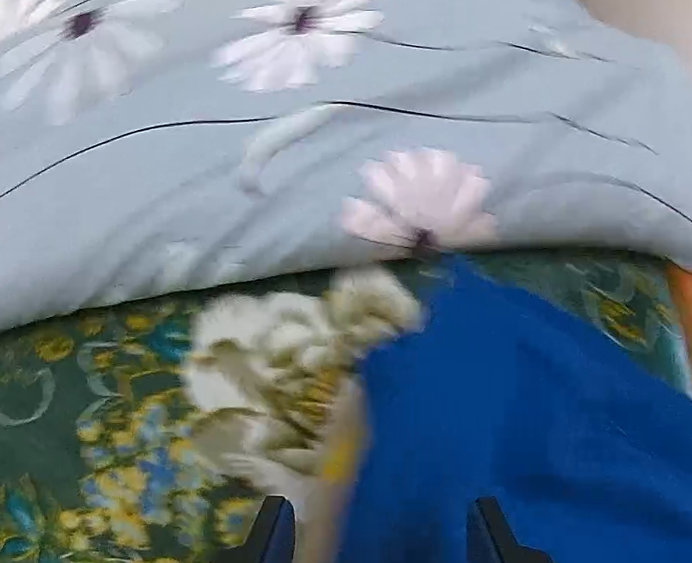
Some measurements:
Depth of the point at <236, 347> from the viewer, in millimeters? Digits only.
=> 358
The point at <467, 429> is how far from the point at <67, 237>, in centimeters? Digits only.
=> 30.2
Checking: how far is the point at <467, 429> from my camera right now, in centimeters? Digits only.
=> 18.3
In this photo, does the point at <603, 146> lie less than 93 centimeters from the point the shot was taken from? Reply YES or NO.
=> YES
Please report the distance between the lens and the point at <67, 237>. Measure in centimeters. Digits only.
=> 31.2
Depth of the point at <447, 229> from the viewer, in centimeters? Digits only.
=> 37.6
